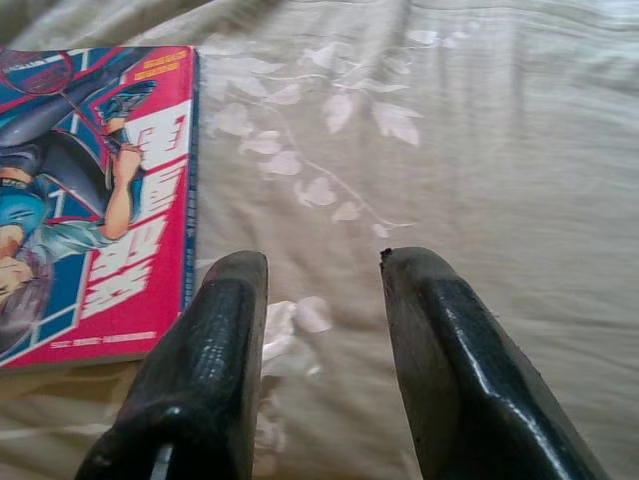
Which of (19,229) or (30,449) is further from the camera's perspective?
(19,229)

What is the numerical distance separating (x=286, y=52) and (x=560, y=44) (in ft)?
0.755

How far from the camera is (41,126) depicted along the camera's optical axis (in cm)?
25.0

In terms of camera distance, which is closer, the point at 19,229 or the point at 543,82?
the point at 19,229

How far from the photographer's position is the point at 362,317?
0.722ft

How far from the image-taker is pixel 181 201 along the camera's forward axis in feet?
0.749

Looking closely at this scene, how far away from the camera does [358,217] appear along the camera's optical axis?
0.248 m

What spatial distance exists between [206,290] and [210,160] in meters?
0.203

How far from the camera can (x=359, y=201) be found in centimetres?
25.4

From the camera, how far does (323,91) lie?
0.968ft

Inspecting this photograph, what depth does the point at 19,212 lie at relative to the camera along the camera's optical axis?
22.4cm

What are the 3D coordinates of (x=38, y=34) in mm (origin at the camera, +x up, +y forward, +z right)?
(149, 294, -205)

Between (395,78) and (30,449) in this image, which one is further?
(395,78)

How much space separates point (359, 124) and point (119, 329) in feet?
0.646

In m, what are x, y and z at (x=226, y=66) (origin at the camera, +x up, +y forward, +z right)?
(0.128, 0.300, -0.069)

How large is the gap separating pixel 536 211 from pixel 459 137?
0.072m

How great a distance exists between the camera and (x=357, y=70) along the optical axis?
0.307 metres

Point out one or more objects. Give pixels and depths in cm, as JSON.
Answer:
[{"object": "comic book", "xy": [90, 200], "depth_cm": 22.8}]
